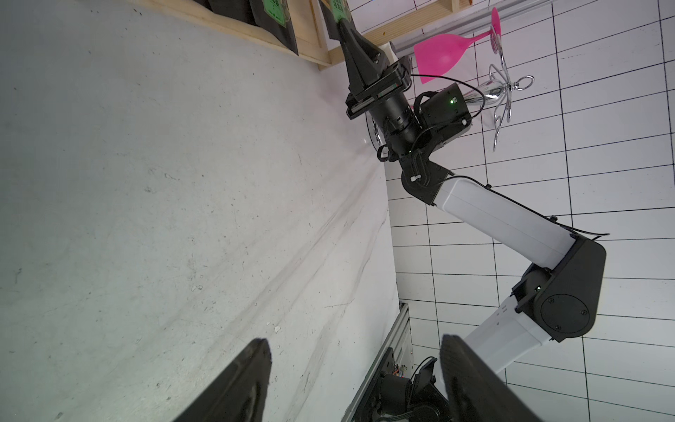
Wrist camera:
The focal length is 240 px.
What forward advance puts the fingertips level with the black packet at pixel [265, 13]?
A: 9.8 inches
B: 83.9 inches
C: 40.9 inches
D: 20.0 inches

A

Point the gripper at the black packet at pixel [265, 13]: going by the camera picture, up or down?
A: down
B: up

B

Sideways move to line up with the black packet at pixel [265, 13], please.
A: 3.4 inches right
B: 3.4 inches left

B

